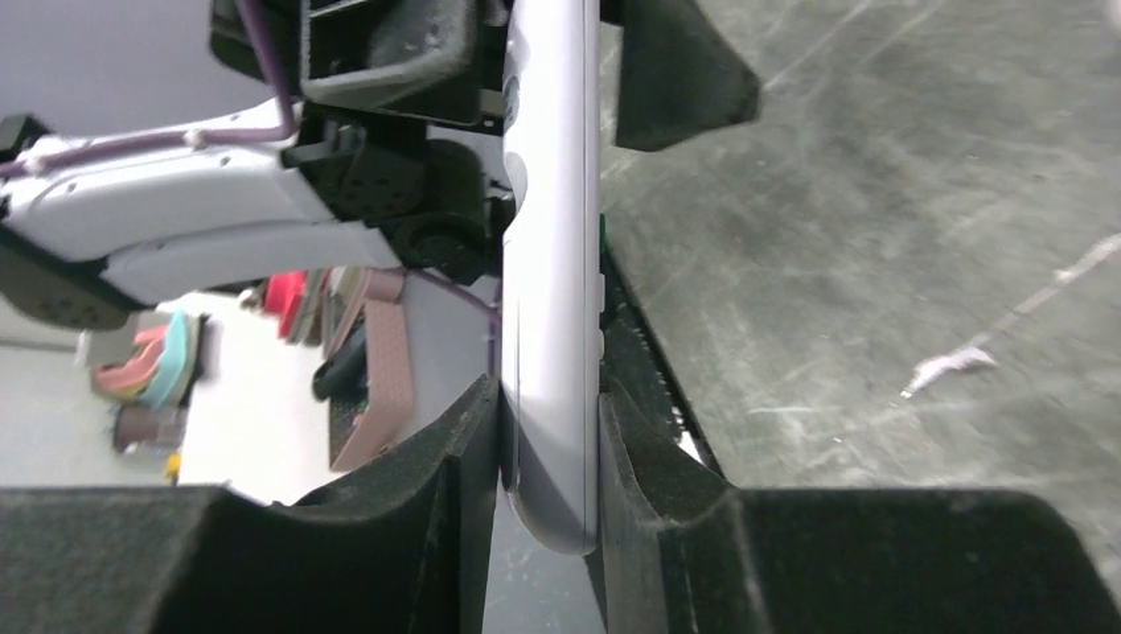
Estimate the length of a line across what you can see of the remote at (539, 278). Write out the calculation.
Actual span ≈ 2.2 cm
Opposite edges: (502, 278), (602, 278)
Span in the image = 602 − 502 = 100 px
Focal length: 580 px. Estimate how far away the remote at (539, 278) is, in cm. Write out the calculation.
Distance = focal length × actual span ÷ span in the image = 580 × 2.2 ÷ 100 = 12.8 cm
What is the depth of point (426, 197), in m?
0.36
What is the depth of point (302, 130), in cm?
31.9
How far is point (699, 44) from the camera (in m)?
0.19
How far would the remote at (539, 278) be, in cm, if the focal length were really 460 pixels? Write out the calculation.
Distance = focal length × actual span ÷ span in the image = 460 × 2.2 ÷ 100 = 10.1 cm
